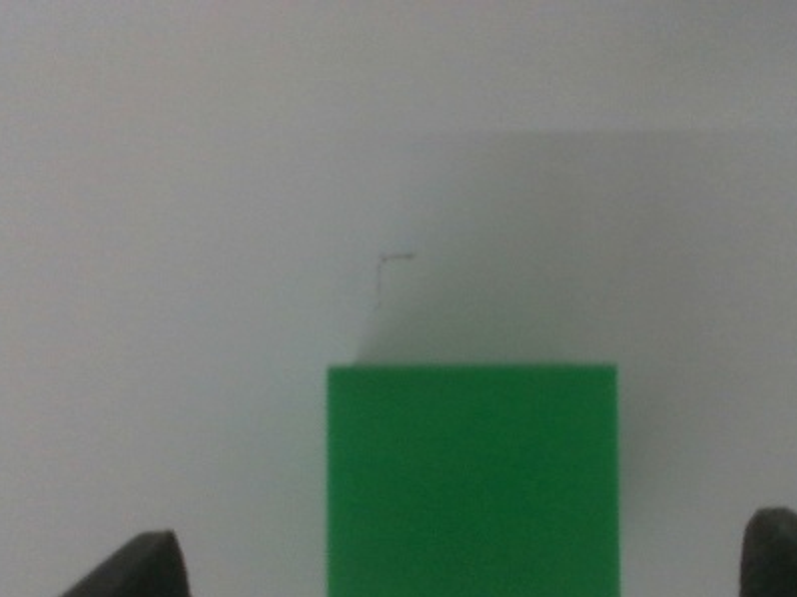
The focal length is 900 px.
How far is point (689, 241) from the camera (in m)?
0.200
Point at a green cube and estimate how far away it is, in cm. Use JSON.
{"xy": [471, 447], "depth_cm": 14.7}
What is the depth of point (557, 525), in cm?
14.8
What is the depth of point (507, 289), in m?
0.198
